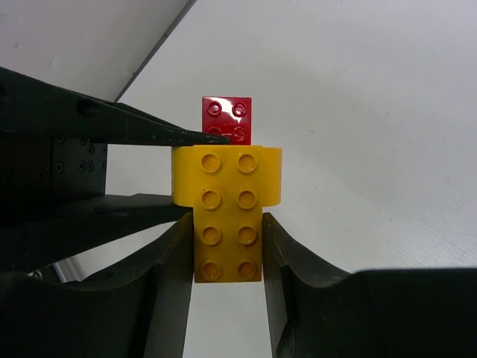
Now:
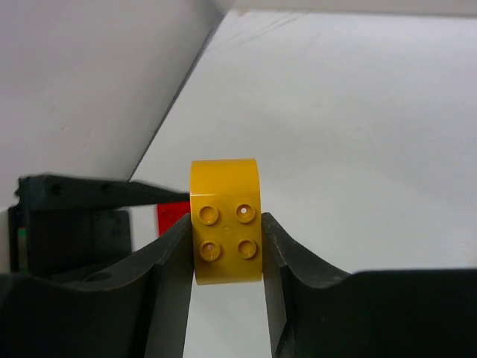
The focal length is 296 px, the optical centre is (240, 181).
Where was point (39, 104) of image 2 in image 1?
out of view
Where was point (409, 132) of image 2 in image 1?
[451, 127]
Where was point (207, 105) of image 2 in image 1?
[205, 51]
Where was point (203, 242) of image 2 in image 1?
moved
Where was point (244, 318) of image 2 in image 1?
[220, 308]
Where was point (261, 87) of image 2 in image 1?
[277, 41]
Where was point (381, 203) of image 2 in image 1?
[403, 205]
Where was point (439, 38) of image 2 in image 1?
out of view
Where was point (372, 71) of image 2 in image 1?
[417, 46]
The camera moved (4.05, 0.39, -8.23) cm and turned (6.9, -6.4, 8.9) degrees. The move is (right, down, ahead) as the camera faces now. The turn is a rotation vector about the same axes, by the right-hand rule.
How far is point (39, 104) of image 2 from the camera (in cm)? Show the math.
Match in image 1: out of view, so can't triangulate
Depth ≈ 61.4 cm
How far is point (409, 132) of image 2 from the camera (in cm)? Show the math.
Match in image 1: (451, 127)
Lens distortion: small
Without the rotation = (451, 127) rotated by (-6.9, 6.4, -8.9) degrees = (490, 123)
Shift in x = 490 − 409 = 81 px
Pixels from centre = 490 − 240 = 250 px
Depth = (focal length × move right − pixels from centre × move ahead) ÷ shift = (296 × 4.05 − 250 × (-8.23)) ÷ 81 = (1198.8 − (-2057.5)) ÷ 81 = 3256.3 ÷ 81 = 40.2 cm
